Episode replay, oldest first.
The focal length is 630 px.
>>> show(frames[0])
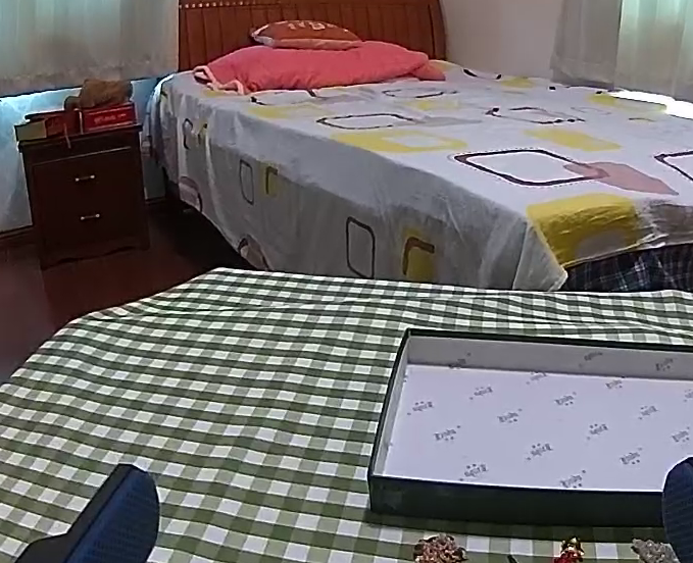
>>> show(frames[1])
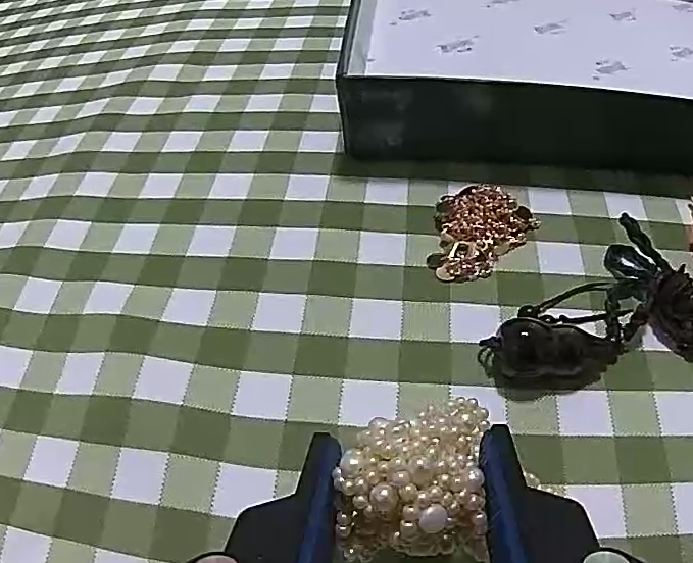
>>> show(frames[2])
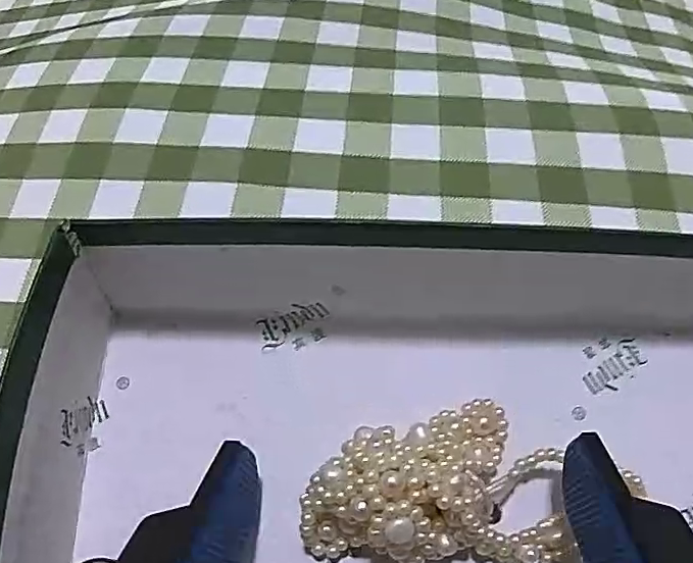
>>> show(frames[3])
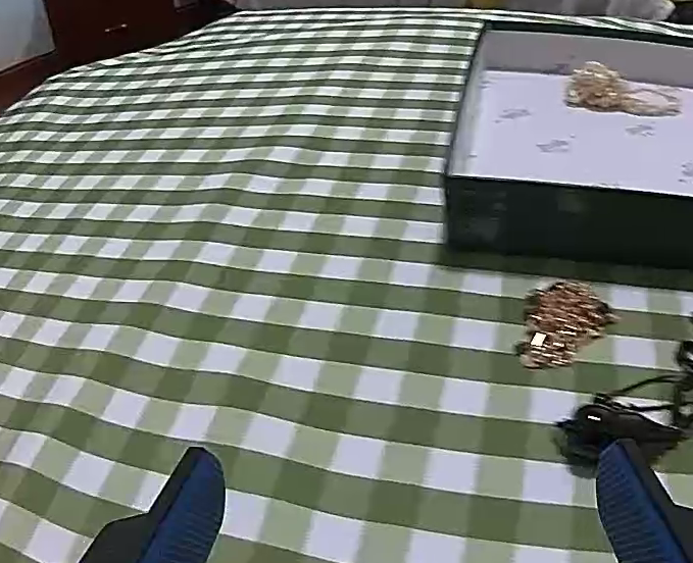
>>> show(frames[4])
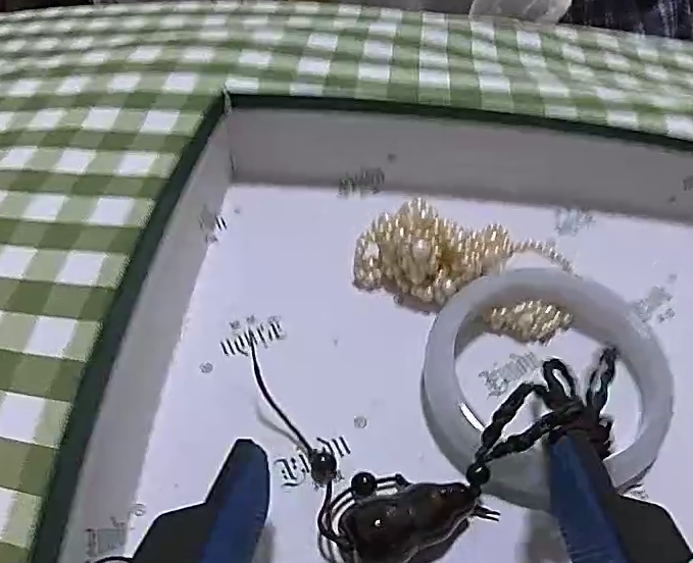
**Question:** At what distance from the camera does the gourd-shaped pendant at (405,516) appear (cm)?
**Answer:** 13 centimetres.

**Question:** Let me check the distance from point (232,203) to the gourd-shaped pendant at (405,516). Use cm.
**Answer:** 13 centimetres.

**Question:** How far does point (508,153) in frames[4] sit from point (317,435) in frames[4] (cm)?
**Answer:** 12 centimetres.

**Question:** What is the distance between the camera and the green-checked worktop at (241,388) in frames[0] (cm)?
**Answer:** 56 centimetres.

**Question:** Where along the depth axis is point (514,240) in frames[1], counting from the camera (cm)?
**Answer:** 20 centimetres.

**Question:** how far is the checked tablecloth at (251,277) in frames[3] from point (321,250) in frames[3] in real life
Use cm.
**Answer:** 3 centimetres.

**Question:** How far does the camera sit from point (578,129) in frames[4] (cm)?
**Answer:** 20 centimetres.

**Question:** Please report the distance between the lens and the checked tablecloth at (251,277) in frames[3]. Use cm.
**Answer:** 26 centimetres.

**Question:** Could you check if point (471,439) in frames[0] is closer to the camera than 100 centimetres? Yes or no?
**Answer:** Yes.

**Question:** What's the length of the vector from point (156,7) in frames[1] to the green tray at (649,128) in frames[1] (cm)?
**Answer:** 31 centimetres.

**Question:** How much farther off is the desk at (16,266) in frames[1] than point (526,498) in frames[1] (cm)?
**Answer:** 12 centimetres.

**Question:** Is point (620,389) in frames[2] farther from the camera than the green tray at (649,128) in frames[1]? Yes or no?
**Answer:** No.

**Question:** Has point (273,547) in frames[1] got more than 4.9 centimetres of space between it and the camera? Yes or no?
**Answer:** Yes.

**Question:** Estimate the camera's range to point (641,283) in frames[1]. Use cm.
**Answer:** 18 centimetres.

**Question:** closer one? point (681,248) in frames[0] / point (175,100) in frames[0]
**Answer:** Point (681,248) in frames[0].

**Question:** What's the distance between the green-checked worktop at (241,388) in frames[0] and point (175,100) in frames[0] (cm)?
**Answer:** 190 centimetres.

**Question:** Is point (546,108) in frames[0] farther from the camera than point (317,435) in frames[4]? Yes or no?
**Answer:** Yes.

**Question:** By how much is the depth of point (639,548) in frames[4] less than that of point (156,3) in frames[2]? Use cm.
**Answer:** 20 centimetres.

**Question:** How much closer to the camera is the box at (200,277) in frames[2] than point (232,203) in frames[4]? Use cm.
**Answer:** 8 centimetres.

